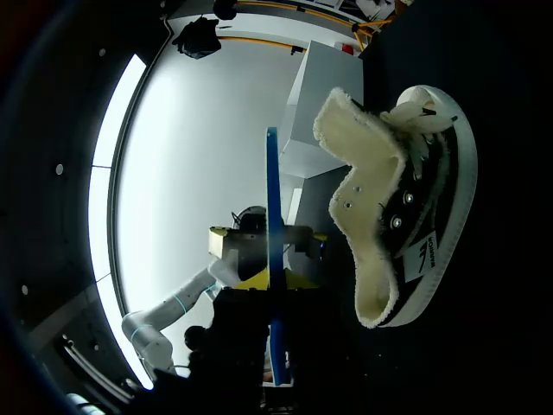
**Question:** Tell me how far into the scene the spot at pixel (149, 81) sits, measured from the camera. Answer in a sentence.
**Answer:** The spot at pixel (149, 81) has a depth from the camera of 1.32 m.

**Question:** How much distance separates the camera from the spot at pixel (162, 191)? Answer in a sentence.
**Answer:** The range from the camera to the spot at pixel (162, 191) is 1.48 m.

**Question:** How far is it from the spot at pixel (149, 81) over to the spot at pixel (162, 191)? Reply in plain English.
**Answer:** Straight-line distance, the spot at pixel (149, 81) to the spot at pixel (162, 191): 1.37 m.

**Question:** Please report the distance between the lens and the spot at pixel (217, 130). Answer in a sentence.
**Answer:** Seen from the camera, the spot at pixel (217, 130) lies at a depth of 1.47 m.

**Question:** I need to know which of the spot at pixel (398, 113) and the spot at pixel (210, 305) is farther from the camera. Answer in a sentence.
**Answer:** In this photo, of the spot at pixel (398, 113) and the spot at pixel (210, 305), the more distant one is the spot at pixel (210, 305).

